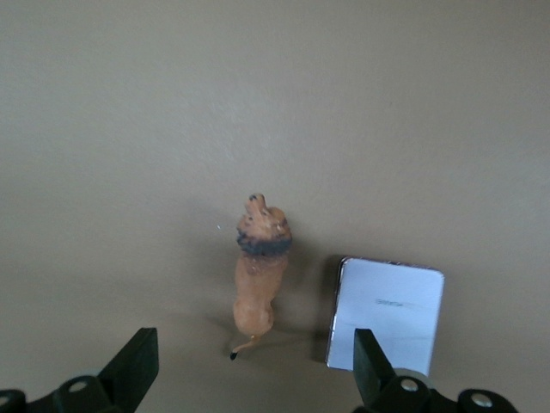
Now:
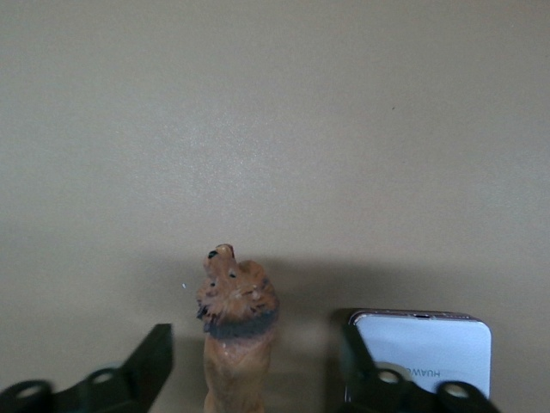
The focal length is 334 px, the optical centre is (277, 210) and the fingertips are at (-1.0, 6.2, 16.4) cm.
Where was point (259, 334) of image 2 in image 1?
[278, 255]
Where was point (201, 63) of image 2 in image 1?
[244, 55]
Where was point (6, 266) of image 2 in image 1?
[87, 201]
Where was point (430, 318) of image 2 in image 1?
[400, 265]
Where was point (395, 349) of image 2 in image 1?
[372, 285]
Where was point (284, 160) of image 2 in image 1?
[302, 138]
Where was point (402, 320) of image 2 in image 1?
[379, 265]
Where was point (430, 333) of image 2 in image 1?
[399, 275]
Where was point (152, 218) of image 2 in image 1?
[198, 174]
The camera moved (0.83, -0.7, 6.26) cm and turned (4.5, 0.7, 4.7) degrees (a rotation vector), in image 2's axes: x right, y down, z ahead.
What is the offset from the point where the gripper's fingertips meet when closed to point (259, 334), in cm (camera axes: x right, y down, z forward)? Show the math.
In image 1: (278, 255)
Lens distortion: small
With the camera's turn undone = (278, 255) rotated by (-4.5, -0.7, -4.7) degrees = (279, 282)
Shift in y = 282 - 334 = -52 px
Pixels from centre = 282 - 210 = 72 px
Depth = (focal length · move down - pixels from centre · move ahead) / shift = (334 · (-0.7) - 72 · 6.26) / (-52) = (-233.8 - 450.72) / (-52) = -684.52 / (-52) = 13.2 cm
Right of the camera = (x - centre x) · depth / focal length = (259 - 277) · 13.2 / 334 = -0.7 cm
Down from the camera = (y - centre y) · depth / focal length = (334 - 210) · 13.2 / 334 = 4.9 cm
Offset = (right, down, depth) - fingertips = (-0.7, 4.9, 13.2) - (-1.0, 6.2, 16.4) = (0.3, -1.3, -3.2) cm
Between the fingers? maybe
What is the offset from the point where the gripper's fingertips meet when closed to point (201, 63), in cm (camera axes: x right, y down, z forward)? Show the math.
In image 1: (244, 55)
Lens distortion: small
With the camera's turn undone = (244, 55) rotated by (-4.5, -0.7, -4.7) degrees = (230, 89)
Shift in x = 230 - 201 = 29 px
Pixels from centre = 230 - 277 = -47 px
Depth = (focal length · move right - pixels from centre · move ahead) / shift = (334 · 0.83 - (-47) · 6.26) / 29 = (277.22 - (-294.22)) / 29 = 571.44 / 29 = 19.7 cm
Right of the camera = (x - centre x) · depth / focal length = (201 - 277) · 19.7 / 334 = -4.5 cm
Down from the camera = (y - centre y) · depth / focal length = (63 - 210) · 19.7 / 334 = -8.7 cm
Offset = (right, down, depth) - fingertips = (-4.5, -8.7, 19.7) - (-1.0, 6.2, 16.4) = (-3.5, -14.9, 3.3) cm
Between the fingers? no
